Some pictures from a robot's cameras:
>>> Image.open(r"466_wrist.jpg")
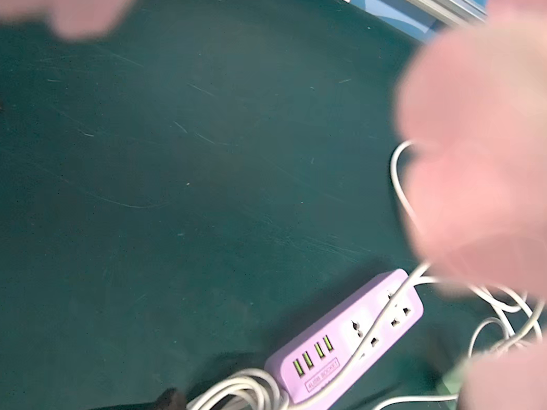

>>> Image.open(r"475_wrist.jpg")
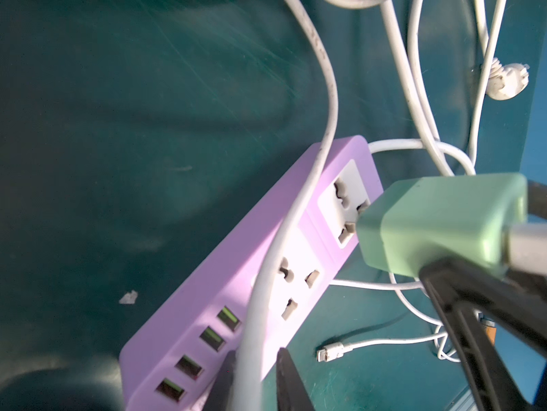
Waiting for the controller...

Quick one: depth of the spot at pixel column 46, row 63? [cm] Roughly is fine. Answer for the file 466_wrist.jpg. 29 centimeters
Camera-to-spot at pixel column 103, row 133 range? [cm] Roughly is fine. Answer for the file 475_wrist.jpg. 8 centimeters
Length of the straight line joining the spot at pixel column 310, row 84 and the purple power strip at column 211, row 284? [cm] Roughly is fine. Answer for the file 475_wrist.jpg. 12 centimeters
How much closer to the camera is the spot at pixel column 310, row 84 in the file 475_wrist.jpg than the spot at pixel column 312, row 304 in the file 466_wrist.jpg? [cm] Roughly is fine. 17 centimeters
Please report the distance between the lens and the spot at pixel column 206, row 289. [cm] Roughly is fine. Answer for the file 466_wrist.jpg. 28 centimeters
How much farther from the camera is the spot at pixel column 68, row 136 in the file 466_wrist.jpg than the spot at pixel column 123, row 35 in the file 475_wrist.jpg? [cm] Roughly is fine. 19 centimeters
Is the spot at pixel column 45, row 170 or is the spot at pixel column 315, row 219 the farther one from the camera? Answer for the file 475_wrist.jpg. the spot at pixel column 315, row 219
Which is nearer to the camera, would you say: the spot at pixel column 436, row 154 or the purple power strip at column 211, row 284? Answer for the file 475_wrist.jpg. the purple power strip at column 211, row 284
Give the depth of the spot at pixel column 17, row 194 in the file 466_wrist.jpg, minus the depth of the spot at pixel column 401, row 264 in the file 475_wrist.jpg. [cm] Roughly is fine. 15 centimeters
